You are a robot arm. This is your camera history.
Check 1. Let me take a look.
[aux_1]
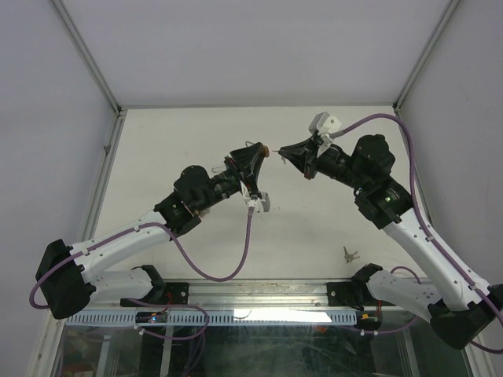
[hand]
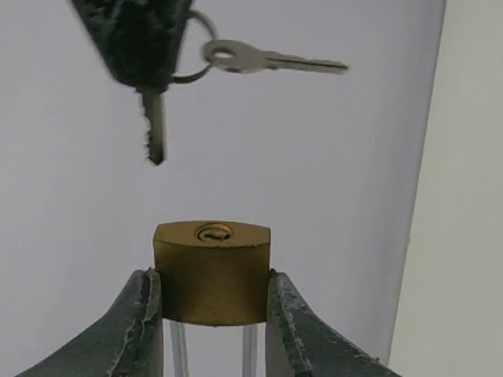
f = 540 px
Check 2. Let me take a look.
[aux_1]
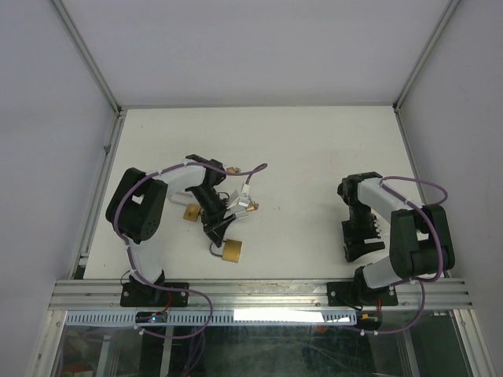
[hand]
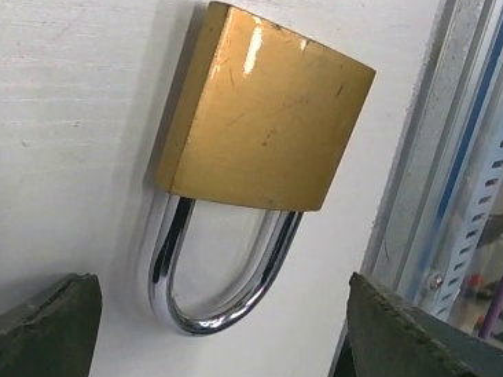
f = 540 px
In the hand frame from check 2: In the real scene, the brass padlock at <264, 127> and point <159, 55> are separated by 3.4 cm, point to point.
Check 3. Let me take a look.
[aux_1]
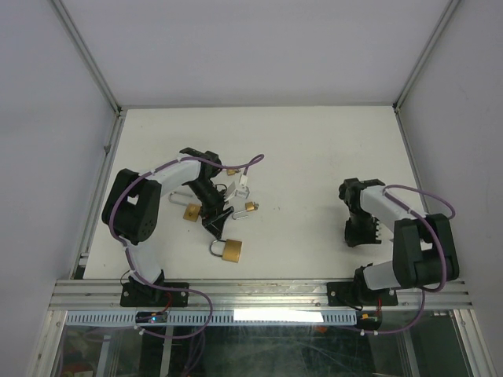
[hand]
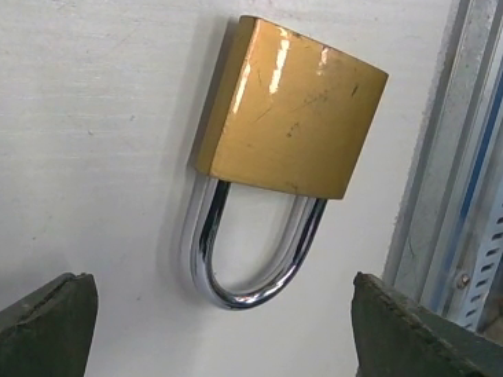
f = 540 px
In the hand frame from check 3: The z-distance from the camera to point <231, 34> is 17.3 cm.
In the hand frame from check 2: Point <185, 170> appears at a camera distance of 14.2 cm.
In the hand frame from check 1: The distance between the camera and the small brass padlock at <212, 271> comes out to 13.0 cm.
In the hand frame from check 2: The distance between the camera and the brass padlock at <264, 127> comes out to 15.1 cm.
